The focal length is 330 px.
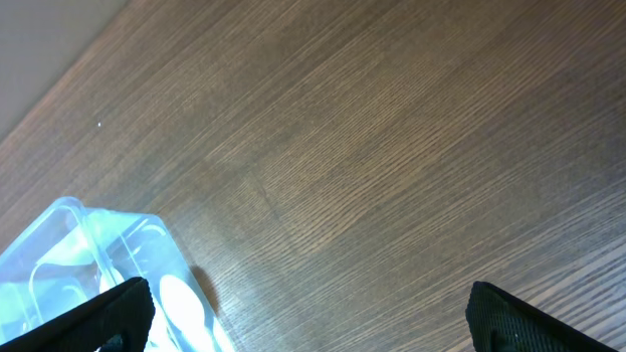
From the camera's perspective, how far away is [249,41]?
0.341 metres

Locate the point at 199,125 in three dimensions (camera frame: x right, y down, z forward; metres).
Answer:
(-0.121, -0.054, 0.347)

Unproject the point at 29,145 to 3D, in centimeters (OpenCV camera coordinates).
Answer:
(-38.1, -4.1, 42.9)

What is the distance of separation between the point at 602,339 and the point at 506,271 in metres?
0.068

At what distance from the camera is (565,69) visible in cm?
24.9

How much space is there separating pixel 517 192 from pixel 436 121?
8.2 centimetres

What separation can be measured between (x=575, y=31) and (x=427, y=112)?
12.2cm

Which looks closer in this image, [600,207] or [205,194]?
[600,207]

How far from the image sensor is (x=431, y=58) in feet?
0.921

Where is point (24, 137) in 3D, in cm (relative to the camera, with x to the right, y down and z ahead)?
(-39.2, -5.3, 43.4)

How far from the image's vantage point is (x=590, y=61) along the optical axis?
0.244m

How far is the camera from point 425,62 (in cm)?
28.2

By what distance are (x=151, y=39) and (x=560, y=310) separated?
0.475 meters

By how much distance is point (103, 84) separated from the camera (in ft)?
1.311

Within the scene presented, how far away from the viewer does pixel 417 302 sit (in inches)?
10.22

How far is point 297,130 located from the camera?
31.0 cm

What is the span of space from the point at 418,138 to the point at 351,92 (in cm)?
7.4

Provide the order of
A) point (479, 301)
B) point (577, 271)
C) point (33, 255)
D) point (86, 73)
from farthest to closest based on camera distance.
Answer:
point (86, 73) → point (33, 255) → point (577, 271) → point (479, 301)

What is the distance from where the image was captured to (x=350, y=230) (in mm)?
283

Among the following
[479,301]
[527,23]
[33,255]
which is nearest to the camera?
[479,301]

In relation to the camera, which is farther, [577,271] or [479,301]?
[577,271]

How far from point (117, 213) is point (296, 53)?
23.3 centimetres

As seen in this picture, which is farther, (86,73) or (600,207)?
(86,73)
